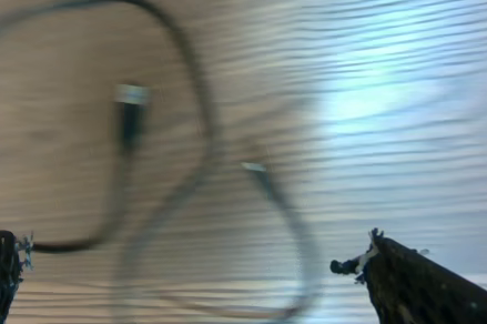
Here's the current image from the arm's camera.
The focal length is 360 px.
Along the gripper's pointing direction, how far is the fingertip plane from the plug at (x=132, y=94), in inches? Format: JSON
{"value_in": 6.4}

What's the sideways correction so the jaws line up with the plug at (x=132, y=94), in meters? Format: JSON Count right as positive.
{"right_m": -0.044}

